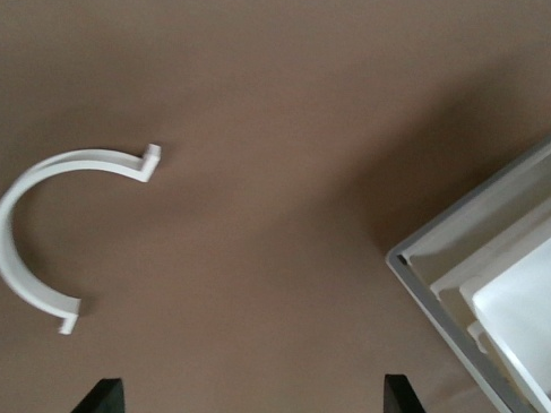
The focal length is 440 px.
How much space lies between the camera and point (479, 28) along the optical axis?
0.400m

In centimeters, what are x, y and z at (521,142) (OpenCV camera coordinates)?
(26.8, -7.0, 47.1)

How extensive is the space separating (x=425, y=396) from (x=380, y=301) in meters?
0.228

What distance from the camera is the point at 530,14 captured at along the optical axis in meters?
0.405

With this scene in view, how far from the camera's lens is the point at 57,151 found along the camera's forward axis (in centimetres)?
35.4

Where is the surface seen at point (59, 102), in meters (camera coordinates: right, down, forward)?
(-0.165, -0.079, 0.338)

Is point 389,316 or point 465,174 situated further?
point 389,316

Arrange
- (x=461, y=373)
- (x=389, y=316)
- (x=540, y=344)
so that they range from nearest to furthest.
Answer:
(x=540, y=344) < (x=389, y=316) < (x=461, y=373)

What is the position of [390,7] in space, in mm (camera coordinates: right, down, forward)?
(98, -168, 371)

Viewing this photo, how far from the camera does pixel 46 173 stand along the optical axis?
344 mm

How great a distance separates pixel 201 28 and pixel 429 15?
19.8cm

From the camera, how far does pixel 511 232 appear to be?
412 millimetres

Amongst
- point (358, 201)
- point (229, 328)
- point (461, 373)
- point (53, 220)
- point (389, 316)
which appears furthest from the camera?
point (461, 373)

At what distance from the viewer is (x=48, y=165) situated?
1.143 feet

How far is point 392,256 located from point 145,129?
0.962ft

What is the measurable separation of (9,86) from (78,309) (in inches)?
8.06

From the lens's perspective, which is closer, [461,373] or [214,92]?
[214,92]

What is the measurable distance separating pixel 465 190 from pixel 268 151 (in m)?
0.234

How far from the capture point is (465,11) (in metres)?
0.389

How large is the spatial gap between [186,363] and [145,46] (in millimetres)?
335

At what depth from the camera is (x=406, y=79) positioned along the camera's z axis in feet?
1.324

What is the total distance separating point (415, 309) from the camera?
548mm
